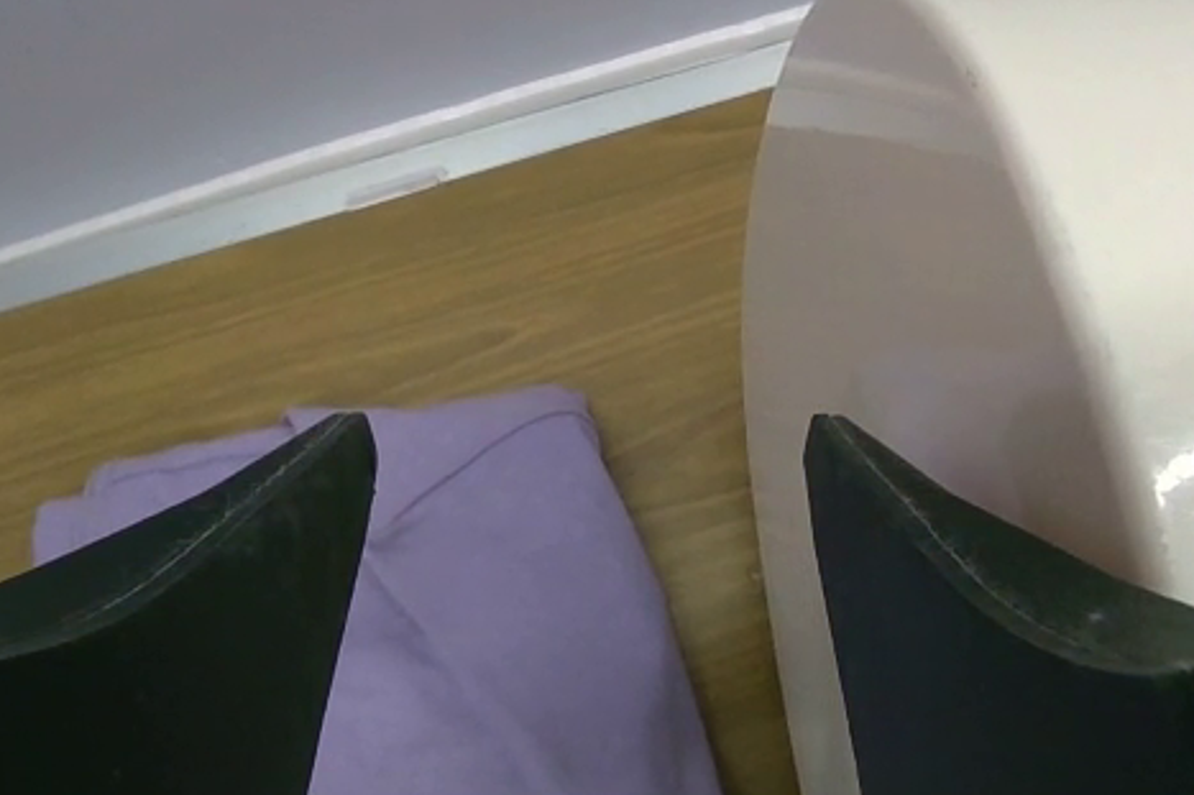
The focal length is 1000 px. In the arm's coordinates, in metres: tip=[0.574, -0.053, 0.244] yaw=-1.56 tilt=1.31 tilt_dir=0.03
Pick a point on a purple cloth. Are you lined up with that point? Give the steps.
Purple cloth: pixel (512, 750)
Going straight down, the gripper lands at: (641, 620)
Error right in the image ≈ -0.038 m
Error up in the image ≈ -0.039 m
Image right, in the arm's axes = (cos(yaw), sin(yaw)) = (cos(-1.56), sin(-1.56)) = (0.011, -1.000)
Image up, in the arm's axes = (-sin(yaw), cos(yaw)) = (1.000, 0.011)
Move = error right × image right + error up × image up = -0.038 × (0.011, -1.000) + (-0.039) × (1.000, 0.011) = (-0.039, 0.038) m
New position = tip + move = (0.574, -0.053) + (-0.039, 0.038) = (0.535, -0.015) m
Distance to move = √((-0.039)² + 0.038²) = 0.054 m
Lined up (within 0.02 m)? 0.054 ≥ 0.02, so no
